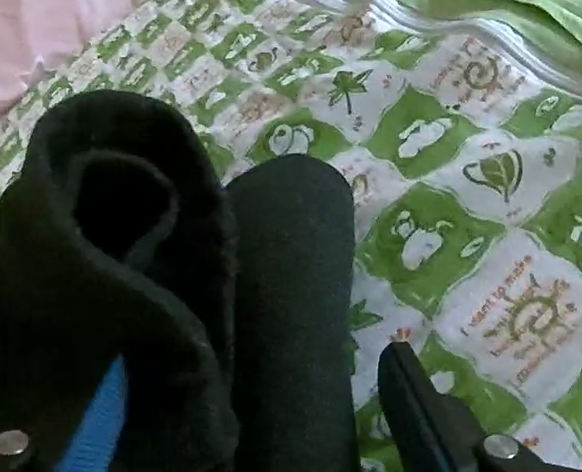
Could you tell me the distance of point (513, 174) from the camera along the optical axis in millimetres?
153

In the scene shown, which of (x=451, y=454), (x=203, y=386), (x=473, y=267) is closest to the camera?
(x=451, y=454)

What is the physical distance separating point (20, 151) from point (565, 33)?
48.2 cm

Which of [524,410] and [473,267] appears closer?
[524,410]

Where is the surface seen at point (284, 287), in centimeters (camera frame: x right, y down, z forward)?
(-0.2, 1.3, 11.8)

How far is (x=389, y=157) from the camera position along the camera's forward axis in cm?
19.7

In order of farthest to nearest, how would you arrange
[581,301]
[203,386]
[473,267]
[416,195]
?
1. [416,195]
2. [473,267]
3. [581,301]
4. [203,386]

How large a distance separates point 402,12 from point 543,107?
10.7 centimetres

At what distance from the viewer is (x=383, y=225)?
0.173 m

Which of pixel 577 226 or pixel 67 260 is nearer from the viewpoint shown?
pixel 67 260

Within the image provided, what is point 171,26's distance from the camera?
16.02 inches

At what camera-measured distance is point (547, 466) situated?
7.0cm

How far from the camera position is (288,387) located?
0.333ft

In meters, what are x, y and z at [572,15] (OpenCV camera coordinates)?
(0.133, -0.100, 0.180)

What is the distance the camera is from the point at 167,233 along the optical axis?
120 mm

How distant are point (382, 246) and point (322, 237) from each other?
43mm

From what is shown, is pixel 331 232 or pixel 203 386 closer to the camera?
pixel 203 386

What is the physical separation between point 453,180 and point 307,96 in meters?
0.101

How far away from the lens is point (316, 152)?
0.221 meters

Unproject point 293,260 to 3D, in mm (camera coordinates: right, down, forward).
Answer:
(1, 6, 123)

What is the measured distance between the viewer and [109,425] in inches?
3.38

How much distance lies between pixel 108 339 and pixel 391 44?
202 mm

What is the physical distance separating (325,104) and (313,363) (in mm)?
153
